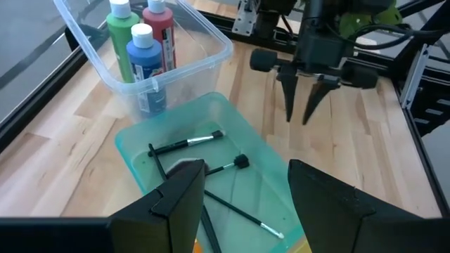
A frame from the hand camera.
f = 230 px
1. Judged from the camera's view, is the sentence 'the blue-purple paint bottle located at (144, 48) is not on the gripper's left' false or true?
false
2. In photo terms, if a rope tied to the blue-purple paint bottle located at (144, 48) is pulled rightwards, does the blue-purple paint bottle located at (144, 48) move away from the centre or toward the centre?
toward the centre
